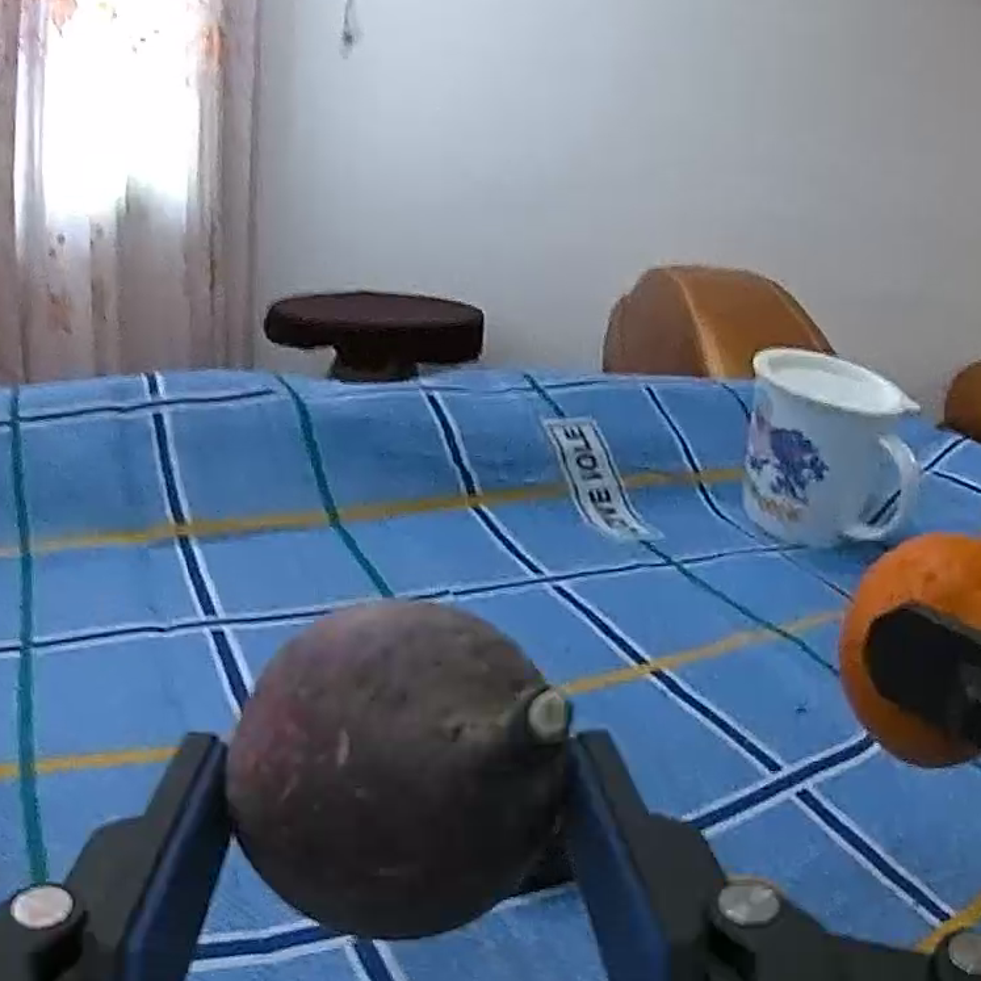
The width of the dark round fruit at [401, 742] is 4 centimeters.
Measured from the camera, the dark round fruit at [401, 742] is 10 centimeters away.
